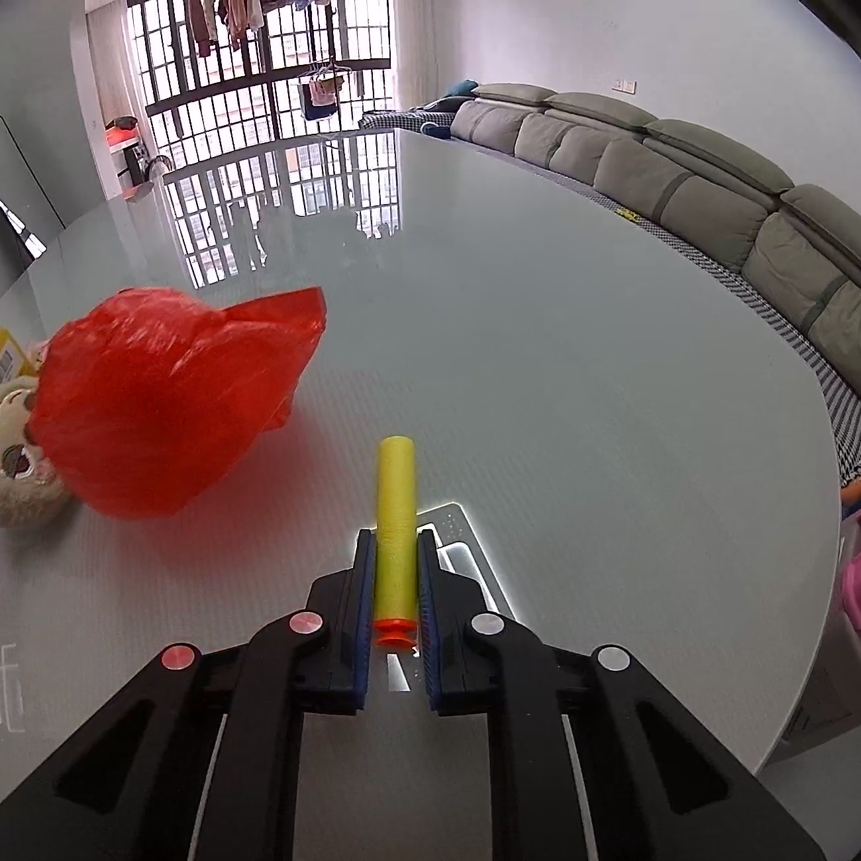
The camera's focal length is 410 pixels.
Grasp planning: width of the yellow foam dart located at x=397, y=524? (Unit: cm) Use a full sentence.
The estimated width of the yellow foam dart located at x=397, y=524 is 1.2cm.

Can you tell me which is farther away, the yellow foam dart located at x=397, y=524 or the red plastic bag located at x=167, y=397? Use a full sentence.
Of the yellow foam dart located at x=397, y=524 and the red plastic bag located at x=167, y=397, the one sitting further away is the yellow foam dart.

